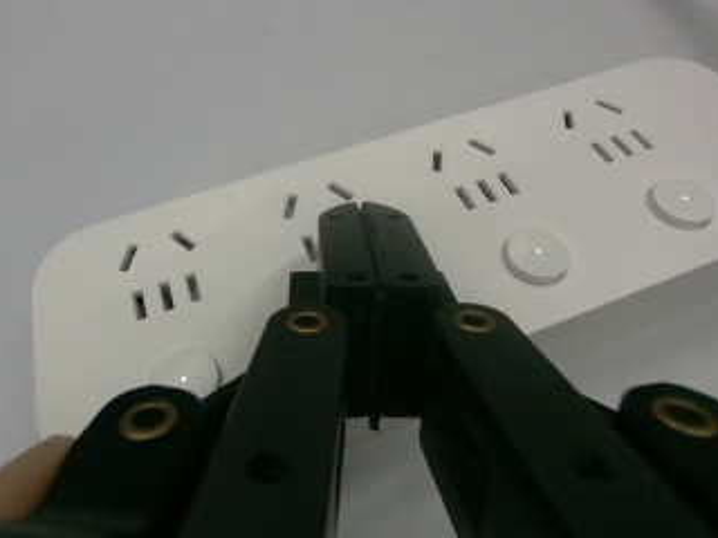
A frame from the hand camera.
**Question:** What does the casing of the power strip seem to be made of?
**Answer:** It seems to be made of smooth plastic.

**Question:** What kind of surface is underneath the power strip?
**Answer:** A plain, pale grey surface

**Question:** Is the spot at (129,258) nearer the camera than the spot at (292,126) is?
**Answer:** Yes

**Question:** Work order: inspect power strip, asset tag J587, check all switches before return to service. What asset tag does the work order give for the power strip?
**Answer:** J587

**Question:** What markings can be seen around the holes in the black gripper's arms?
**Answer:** Some of the holes are ringed with brass-coloured metal.

